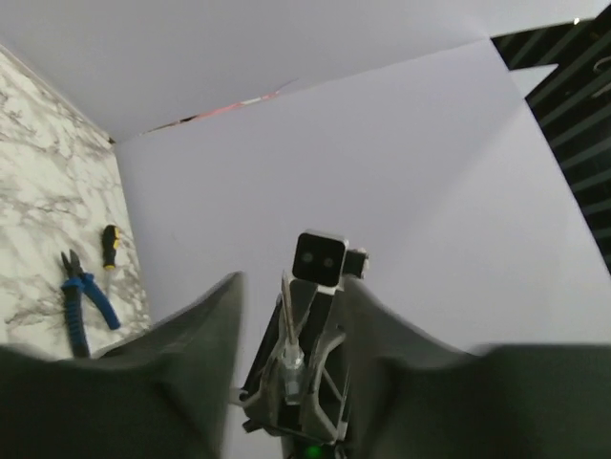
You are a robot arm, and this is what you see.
I'd like the distance from the camera to the surface at [405, 42]. Reply in plain English.
Maybe 838 mm.
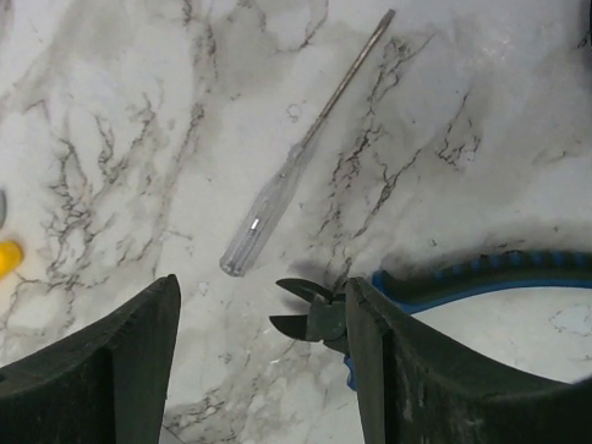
I'd like the distance from the camera to the surface at [108, 37]. Reply in plain English.
Maybe 236 mm.
